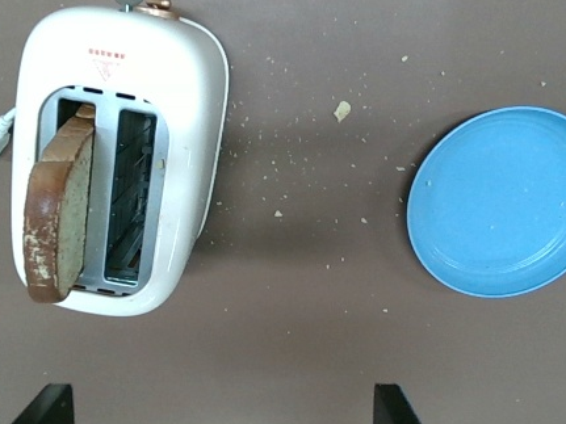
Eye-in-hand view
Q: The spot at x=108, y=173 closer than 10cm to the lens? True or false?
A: False
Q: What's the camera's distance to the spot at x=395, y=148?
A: 51.1cm
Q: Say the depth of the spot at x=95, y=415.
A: 60.6cm
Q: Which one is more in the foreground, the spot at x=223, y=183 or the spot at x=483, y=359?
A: The spot at x=223, y=183
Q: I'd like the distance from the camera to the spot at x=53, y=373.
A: 58.5cm
